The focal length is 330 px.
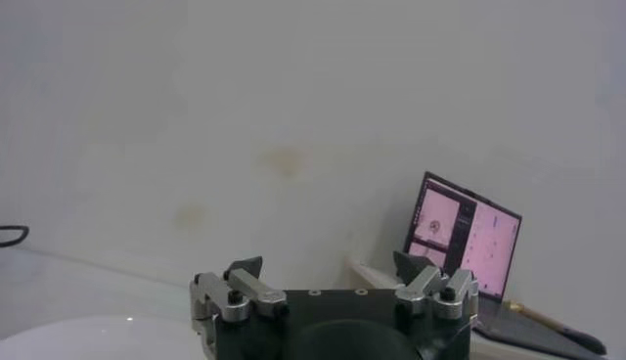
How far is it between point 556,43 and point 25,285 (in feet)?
4.47

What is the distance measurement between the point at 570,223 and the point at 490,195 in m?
0.33

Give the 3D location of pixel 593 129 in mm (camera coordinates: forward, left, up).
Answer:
(1017, -875, 171)

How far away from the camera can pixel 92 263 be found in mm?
630

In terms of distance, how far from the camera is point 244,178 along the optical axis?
72.1 cm

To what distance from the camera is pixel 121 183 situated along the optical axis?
646mm

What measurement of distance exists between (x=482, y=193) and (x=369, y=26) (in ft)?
1.79

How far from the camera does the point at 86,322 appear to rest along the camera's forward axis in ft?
1.34

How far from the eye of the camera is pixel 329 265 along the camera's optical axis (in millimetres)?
792

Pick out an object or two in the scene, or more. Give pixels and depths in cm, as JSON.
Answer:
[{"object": "laptop", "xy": [465, 245], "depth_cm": 80.5}]

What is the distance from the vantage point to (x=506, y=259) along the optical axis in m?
0.86

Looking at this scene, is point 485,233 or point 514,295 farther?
point 514,295

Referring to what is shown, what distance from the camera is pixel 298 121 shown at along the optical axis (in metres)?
0.75

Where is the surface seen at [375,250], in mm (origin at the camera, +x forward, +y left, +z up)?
(827, -149, -171)

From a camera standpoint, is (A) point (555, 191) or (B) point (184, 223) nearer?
(B) point (184, 223)

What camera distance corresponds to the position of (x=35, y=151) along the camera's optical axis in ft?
1.95

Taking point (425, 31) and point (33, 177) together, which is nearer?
point (33, 177)

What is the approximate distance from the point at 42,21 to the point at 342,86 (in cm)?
59.3
